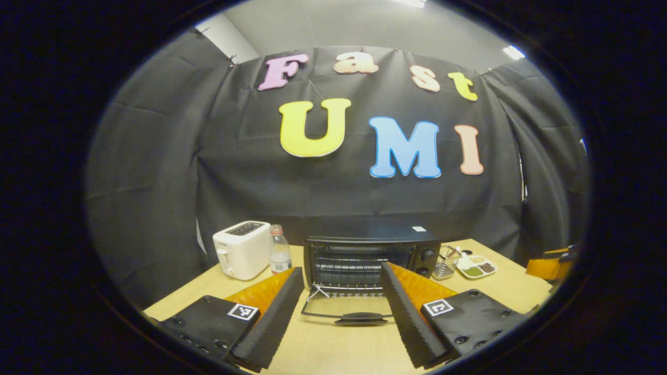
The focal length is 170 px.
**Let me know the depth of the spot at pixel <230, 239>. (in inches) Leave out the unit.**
16.2

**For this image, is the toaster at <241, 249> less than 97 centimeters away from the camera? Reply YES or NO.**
YES

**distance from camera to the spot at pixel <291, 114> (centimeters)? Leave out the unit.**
74.4

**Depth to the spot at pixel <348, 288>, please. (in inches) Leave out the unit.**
15.8

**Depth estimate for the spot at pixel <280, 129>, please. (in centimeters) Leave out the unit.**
74.8

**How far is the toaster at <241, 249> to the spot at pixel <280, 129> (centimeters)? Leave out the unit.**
61.8

